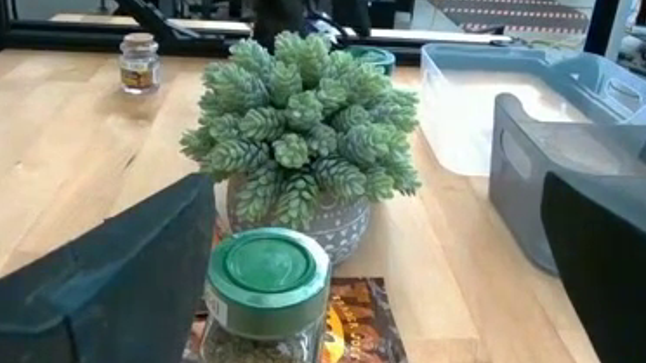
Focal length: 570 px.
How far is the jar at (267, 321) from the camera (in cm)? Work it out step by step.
Real span ≈ 3.9 cm
Edge pixels: (210, 317), (323, 325)
Apparent span = √((323 - 210)² + (325 - 317)²) = 113 px
Depth = focal length × real span / apparent span = 570 × 3.9 / 113 = 19.7 cm
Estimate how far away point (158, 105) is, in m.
0.606
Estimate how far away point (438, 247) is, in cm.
39.8
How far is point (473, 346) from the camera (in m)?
0.315
